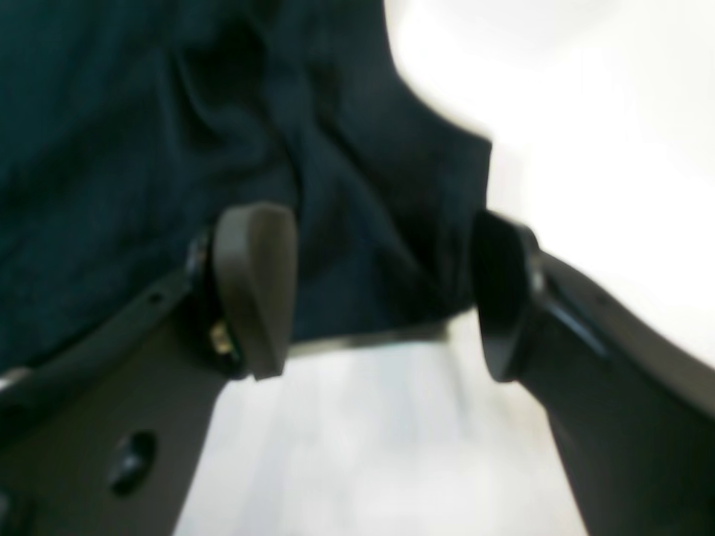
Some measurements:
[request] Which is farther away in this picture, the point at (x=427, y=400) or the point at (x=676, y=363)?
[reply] the point at (x=427, y=400)
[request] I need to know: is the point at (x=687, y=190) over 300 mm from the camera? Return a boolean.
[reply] false
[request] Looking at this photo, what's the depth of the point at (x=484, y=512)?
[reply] 164 mm
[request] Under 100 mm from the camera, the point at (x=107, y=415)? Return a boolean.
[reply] true
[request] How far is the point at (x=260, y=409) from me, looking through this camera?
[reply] 193 mm
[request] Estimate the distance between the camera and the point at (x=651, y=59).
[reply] 153 mm
